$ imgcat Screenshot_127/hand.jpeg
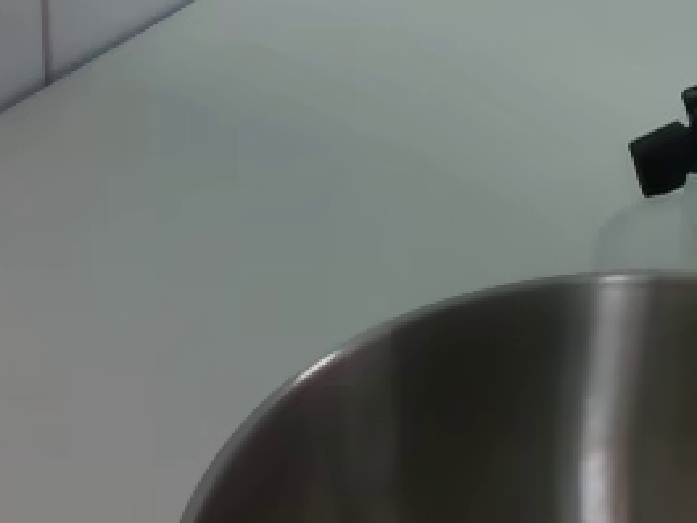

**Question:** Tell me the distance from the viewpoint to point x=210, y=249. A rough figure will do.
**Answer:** The depth is 0.54 metres.

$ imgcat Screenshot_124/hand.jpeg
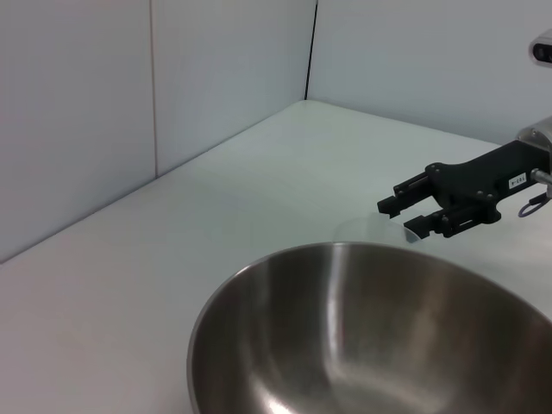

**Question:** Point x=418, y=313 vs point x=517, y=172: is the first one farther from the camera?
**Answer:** No

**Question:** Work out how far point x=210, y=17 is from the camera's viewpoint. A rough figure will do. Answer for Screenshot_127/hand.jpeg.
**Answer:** Close to 0.69 metres.

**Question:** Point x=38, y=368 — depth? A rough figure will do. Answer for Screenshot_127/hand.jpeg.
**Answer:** About 0.48 metres from the camera.

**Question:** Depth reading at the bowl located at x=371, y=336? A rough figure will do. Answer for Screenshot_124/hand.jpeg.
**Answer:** 0.37 metres from the camera.

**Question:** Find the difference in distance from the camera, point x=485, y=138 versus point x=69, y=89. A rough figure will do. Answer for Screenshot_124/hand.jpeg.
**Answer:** My estimate is 0.35 metres.

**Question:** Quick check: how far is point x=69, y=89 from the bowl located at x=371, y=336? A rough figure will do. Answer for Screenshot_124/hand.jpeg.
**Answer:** ~0.33 metres

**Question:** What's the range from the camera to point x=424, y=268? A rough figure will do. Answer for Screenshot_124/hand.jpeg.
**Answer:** Depth: 0.37 metres.

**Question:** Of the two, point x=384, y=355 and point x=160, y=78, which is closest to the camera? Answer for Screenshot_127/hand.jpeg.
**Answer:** Should be point x=384, y=355.

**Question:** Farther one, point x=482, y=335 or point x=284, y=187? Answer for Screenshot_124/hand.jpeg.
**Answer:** Point x=284, y=187 lies farther out.

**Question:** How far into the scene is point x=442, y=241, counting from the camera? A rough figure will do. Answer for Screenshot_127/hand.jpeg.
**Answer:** The depth is 0.55 metres.

